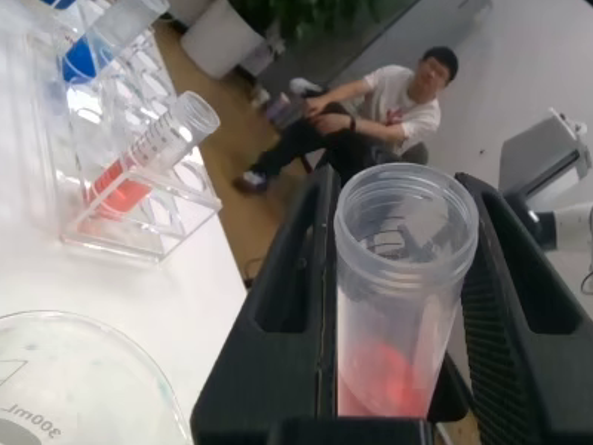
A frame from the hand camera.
Quick one: depth of the surface at (x=6, y=113)?
(A) 19.0 centimeters
(B) 72.0 centimeters
(C) 37.0 centimeters

C

Quick one: depth of the surface at (x=200, y=48)?
(A) 294.6 centimeters
(B) 525.9 centimeters

A

Quick one: depth of the surface at (x=246, y=168)?
(A) 256.5 centimeters
(B) 126.8 centimeters
(C) 89.1 centimeters
(D) 180.3 centimeters

A

Quick one: depth of the surface at (x=162, y=249)?
(A) 20.5 centimeters
(B) 39.9 centimeters

B

Quick one: depth of the surface at (x=159, y=186)?
(A) 32.9 centimeters
(B) 52.8 centimeters

A

